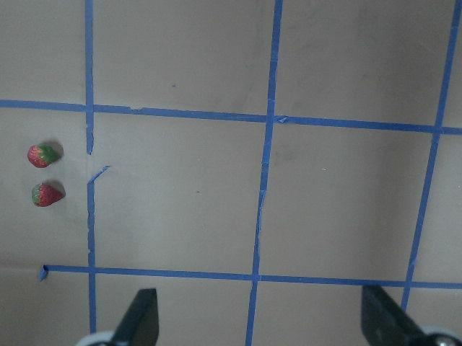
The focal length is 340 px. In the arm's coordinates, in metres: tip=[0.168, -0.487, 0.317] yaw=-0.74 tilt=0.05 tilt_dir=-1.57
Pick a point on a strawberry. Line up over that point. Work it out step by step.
Strawberry: at (45, 194)
Going straight down, the gripper lands at: (236, 184)
Offset right in the picture ≈ -0.253 m
Offset up in the picture ≈ -0.003 m
Picture right, in the arm's axes = (cos(yaw), sin(yaw)) = (cos(-0.74), sin(-0.74)) = (0.738, -0.674)
Picture up, in the arm's axes = (-sin(yaw), cos(yaw)) = (0.674, 0.738)
Move = offset right × picture right + offset up × picture up = -0.253 × (0.738, -0.674) + (-0.003) × (0.674, 0.738) = (-0.189, 0.168) m
Target = tip + move = (0.168, -0.487) + (-0.189, 0.168) = (-0.021, -0.319) m
Distance to move = √((-0.189)² + 0.168²) = 0.253 m
Lined up before the move (within 0.02 m)? 0.253 ≥ 0.02, so no
